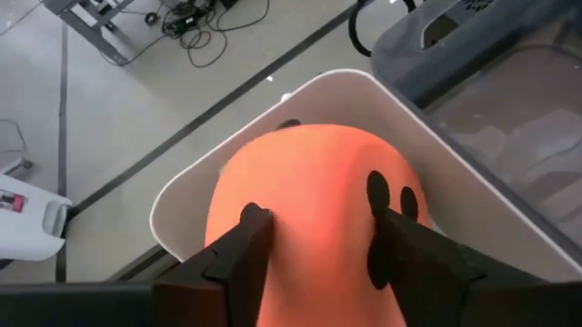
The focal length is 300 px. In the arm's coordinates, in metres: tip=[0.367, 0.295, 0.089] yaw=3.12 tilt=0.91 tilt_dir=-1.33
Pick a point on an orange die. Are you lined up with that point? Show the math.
Orange die: pixel (309, 209)
Where the gripper would land, going straight down: (320, 217)
Offset right in the picture ≈ 0.000 m
Offset up in the picture ≈ -0.002 m
Picture right, in the arm's axes = (cos(yaw), sin(yaw)) = (cos(3.12), sin(3.12)) = (-1.000, 0.022)
Picture up, in the arm's axes = (-sin(yaw), cos(yaw)) = (-0.022, -1.000)
Move = offset right × picture right + offset up × picture up = 0.000 × (-1.000, 0.022) + (-0.002) × (-0.022, -1.000) = (0.000, 0.002) m
New position = tip + move = (0.367, 0.295) + (0.000, 0.002) = (0.367, 0.297) m
Length of the move = √(0.000² + 0.002²) = 0.002 m
Lined up (within 0.02 m)? 0.002 < 0.02, so yes
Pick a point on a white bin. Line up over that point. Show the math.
White bin: pixel (182, 196)
Where the gripper would land, going straight down: (320, 217)
Offset right in the picture ≈ -0.078 m
Offset up in the picture ≈ 0.025 m
Picture right, in the arm's axes = (cos(yaw), sin(yaw)) = (cos(3.12), sin(3.12)) = (-1.000, 0.022)
Picture up, in the arm's axes = (-sin(yaw), cos(yaw)) = (-0.022, -1.000)
Move = offset right × picture right + offset up × picture up = -0.078 × (-1.000, 0.022) + 0.025 × (-0.022, -1.000) = (0.077, -0.027) m
New position = tip + move = (0.367, 0.295) + (0.077, -0.027) = (0.444, 0.268) m
Length of the move = √(0.077² + (-0.027)²) = 0.082 m
Lined up before the move (within 0.02 m)? 0.082 ≥ 0.02, so no
